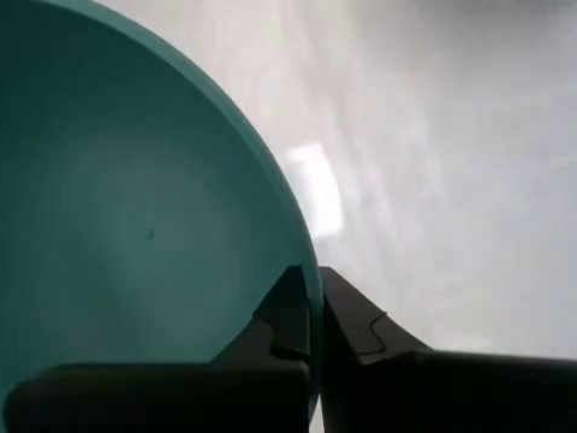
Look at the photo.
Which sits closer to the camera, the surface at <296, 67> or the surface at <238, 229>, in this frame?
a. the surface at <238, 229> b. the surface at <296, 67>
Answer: a
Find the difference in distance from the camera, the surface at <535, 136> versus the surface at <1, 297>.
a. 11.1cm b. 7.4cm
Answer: a
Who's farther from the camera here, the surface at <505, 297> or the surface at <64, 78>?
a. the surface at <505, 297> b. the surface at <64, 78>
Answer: a
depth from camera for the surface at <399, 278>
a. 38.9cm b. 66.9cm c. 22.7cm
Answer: c
